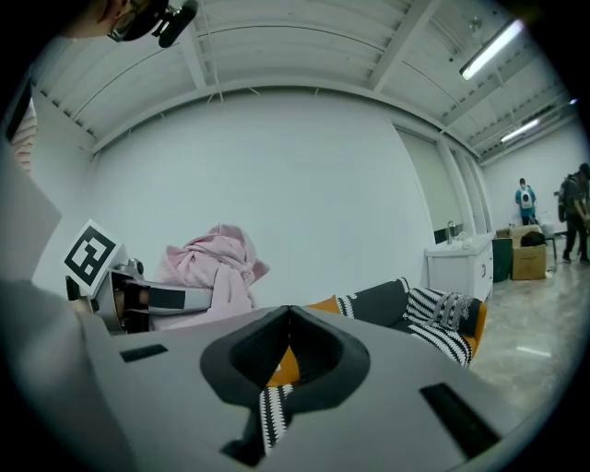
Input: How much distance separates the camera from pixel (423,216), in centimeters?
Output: about 105.7cm
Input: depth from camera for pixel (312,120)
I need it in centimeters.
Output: about 104.2cm
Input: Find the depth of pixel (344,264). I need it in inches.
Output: about 36.8in
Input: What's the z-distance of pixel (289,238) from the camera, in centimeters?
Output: about 91.1cm
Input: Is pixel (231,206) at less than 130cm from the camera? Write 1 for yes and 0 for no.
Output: 1
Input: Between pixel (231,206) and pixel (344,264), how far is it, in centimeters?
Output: about 86.8cm
